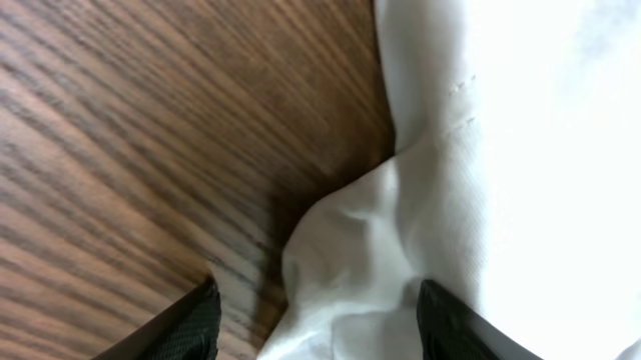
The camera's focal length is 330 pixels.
the fabric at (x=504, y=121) horizontal side vs hand	Right
depth of the fabric	9.2 cm
the fabric vert. offset from the tool axis, wrist cam	4.7 cm up
